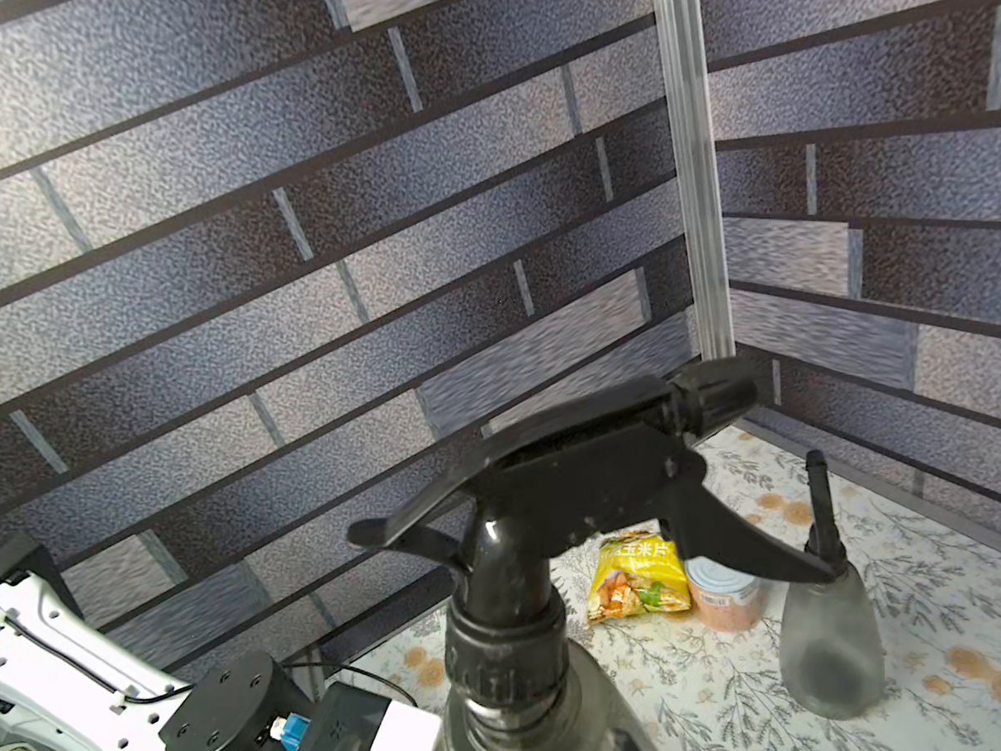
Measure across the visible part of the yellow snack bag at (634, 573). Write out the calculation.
Actual span ≈ 10.2 cm
Opposite edges: (594, 579), (682, 567)
Span in the image = √((682 - 594)² + (579 - 567)²) = 89 px
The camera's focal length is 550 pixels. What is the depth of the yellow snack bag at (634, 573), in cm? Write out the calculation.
Distance from the camera = focal length × actual span / span in the image = 550 × 10.2 / 89 = 63.0 cm
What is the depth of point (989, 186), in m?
0.487
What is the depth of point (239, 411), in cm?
63.5
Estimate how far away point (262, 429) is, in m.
0.652
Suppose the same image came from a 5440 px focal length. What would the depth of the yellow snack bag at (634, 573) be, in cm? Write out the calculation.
Distance from the camera = focal length × actual span / span in the image = 5440 × 10.2 / 89 = 623.5 cm
